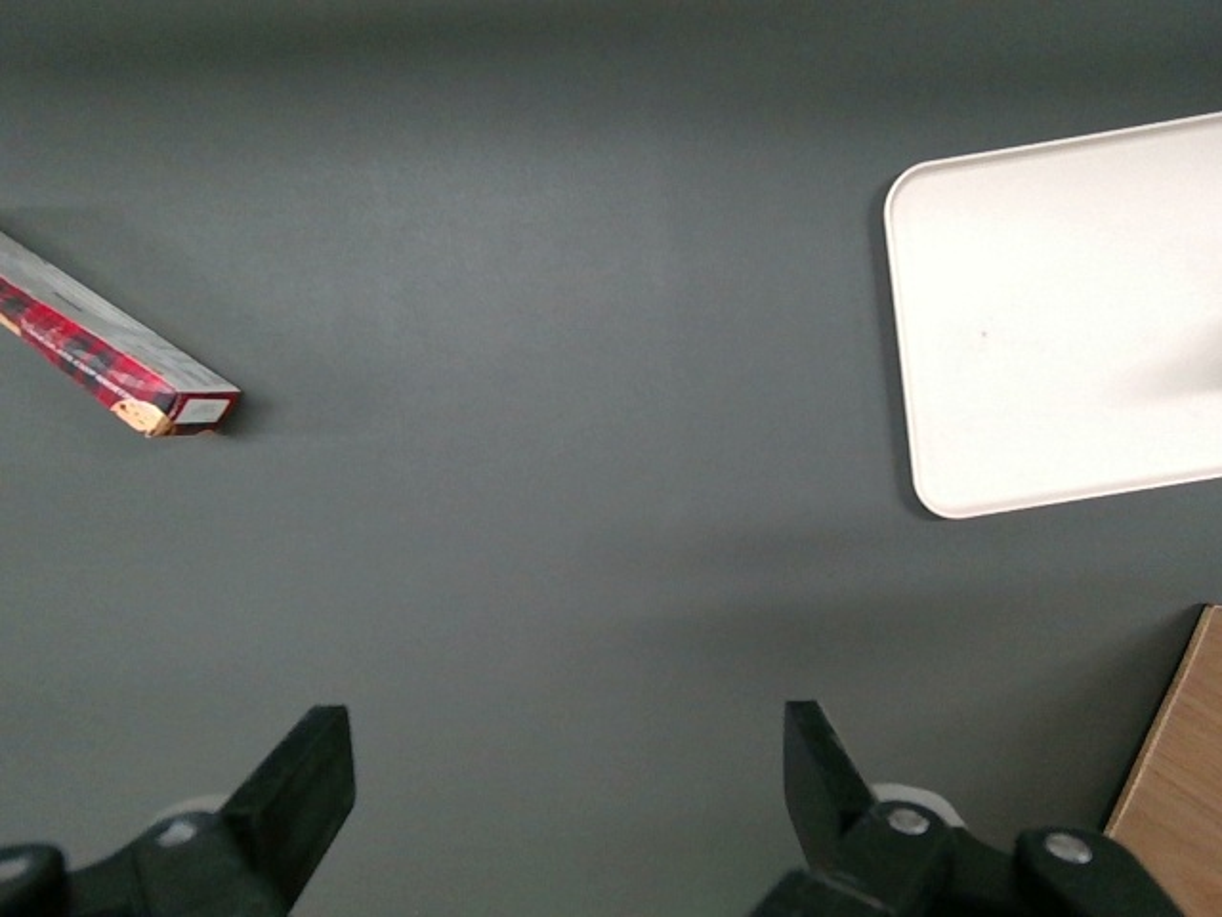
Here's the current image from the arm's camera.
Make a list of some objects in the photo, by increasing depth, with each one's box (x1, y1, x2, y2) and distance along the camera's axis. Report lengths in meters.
1. red plaid box: [0, 235, 241, 436], 0.475 m
2. white tray: [886, 115, 1222, 518], 0.550 m

